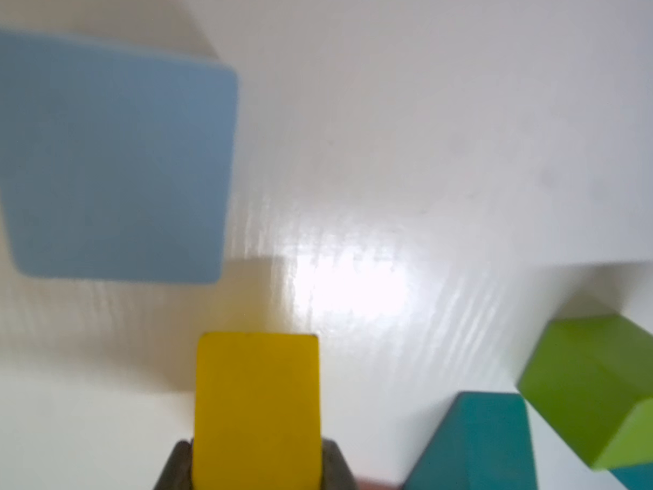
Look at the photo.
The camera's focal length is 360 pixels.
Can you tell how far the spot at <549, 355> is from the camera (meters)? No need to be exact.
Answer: 0.13
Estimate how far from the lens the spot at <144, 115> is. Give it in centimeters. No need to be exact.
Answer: 4
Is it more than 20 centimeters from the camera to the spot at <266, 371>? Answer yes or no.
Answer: no
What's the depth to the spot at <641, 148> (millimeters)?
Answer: 110
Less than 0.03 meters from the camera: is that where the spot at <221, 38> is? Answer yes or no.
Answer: no
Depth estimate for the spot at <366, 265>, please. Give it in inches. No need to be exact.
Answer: 4
